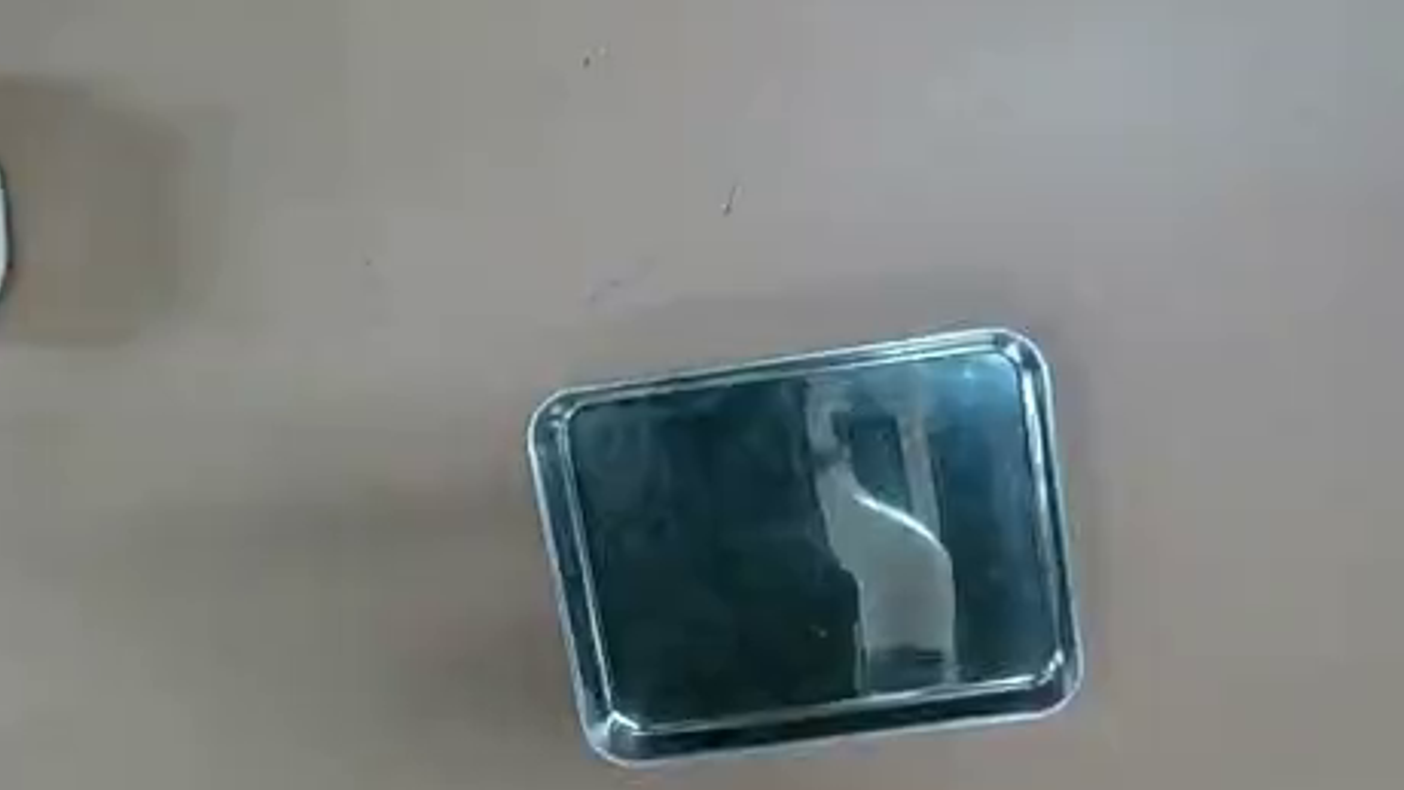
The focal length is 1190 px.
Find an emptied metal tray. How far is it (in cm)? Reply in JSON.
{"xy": [807, 547], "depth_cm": 61.4}
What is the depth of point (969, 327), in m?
0.60
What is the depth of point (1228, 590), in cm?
62.1
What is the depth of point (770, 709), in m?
0.63
